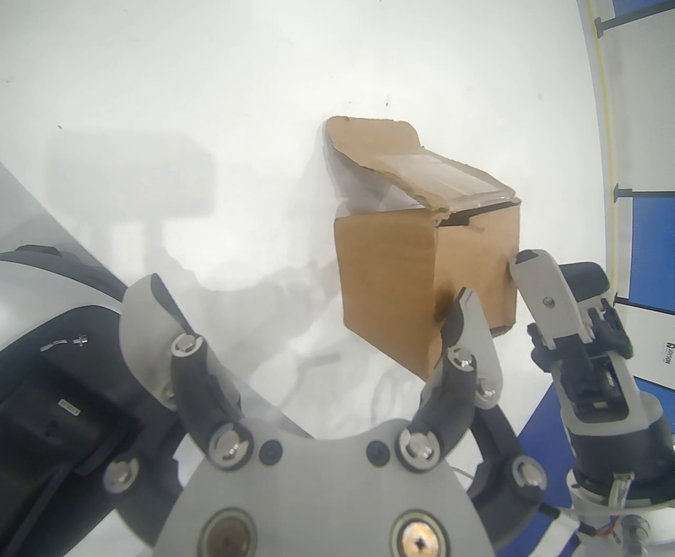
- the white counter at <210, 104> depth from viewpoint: 12.5cm
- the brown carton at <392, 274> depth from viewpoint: 13.4cm
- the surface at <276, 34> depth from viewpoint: 13.2cm
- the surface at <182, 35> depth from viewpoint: 11.2cm
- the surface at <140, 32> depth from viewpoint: 10.4cm
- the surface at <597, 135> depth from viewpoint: 36.6cm
